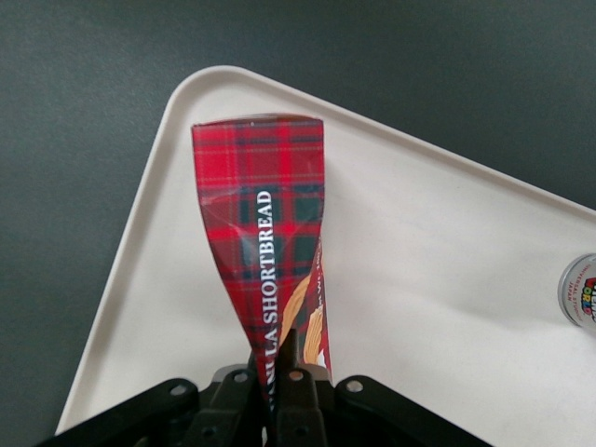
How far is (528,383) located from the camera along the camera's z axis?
24.8 cm

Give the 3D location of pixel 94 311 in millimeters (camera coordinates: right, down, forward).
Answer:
(-119, 48, 207)

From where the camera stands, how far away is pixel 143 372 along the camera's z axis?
0.212 metres

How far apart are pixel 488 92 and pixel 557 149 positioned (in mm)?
63

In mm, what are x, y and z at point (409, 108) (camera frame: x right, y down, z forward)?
(68, -76, 227)

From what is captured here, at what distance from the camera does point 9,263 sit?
0.654 feet

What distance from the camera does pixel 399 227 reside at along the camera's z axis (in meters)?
0.229

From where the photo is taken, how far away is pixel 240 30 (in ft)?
0.690

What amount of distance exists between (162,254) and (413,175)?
0.160 m

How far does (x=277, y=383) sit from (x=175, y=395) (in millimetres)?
31

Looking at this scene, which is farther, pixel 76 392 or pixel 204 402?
pixel 76 392

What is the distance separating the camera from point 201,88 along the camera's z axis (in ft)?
0.674

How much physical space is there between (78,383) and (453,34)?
307 mm

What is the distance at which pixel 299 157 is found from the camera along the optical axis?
10.6 cm

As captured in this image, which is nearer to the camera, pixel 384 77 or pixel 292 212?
pixel 292 212

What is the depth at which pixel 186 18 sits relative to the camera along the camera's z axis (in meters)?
0.206

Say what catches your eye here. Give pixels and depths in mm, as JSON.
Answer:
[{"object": "tray", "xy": [419, 280], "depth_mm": 233}, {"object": "red cookie box", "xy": [265, 214], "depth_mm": 106}]

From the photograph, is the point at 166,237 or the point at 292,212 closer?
the point at 292,212
